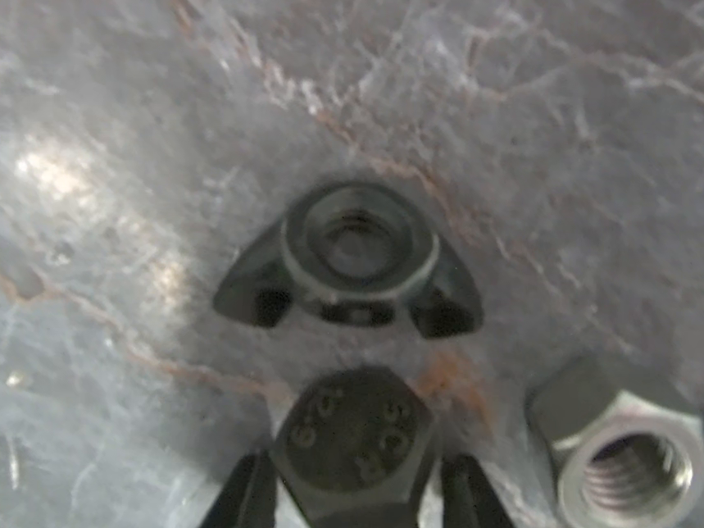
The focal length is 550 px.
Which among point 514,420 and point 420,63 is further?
point 514,420

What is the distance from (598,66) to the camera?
7.6cm

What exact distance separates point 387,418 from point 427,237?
30 mm

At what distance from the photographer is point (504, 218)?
0.08 metres

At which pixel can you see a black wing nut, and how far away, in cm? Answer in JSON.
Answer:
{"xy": [347, 264], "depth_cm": 7.3}

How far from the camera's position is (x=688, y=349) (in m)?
0.10

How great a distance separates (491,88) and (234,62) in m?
0.04

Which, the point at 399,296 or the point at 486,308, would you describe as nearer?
the point at 399,296

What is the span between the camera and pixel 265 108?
0.08 metres

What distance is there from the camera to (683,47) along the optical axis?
7.5cm

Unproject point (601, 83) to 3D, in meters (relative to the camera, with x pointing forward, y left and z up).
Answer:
(0.077, -0.036, 0.025)

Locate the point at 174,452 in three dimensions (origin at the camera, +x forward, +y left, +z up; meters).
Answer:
(0.099, 0.030, -0.029)

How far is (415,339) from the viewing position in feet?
0.30

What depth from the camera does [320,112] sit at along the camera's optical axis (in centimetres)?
7.7

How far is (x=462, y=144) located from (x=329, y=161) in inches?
0.77

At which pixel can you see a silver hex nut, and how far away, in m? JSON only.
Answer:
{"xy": [624, 468], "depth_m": 0.095}

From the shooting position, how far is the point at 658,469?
0.09 meters

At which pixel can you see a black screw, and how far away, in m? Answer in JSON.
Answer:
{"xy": [359, 502], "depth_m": 0.084}

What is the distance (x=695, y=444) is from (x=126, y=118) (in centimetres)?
9.6
